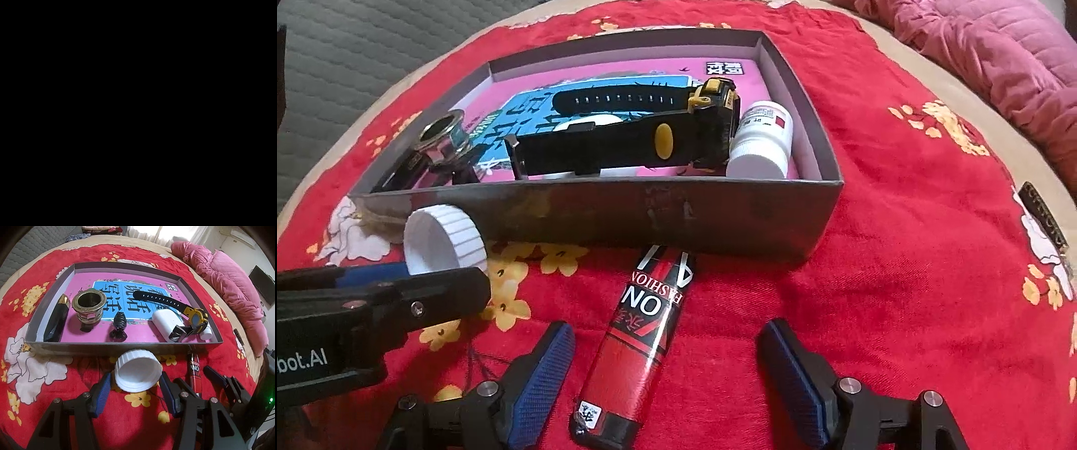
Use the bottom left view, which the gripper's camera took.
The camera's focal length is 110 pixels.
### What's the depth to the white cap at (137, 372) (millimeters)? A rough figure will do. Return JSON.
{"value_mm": 110}

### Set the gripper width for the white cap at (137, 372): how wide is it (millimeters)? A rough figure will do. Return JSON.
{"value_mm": 49}

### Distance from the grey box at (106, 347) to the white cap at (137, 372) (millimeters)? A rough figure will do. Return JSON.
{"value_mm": 41}

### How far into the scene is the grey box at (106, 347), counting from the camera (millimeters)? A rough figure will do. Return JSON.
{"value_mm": 98}

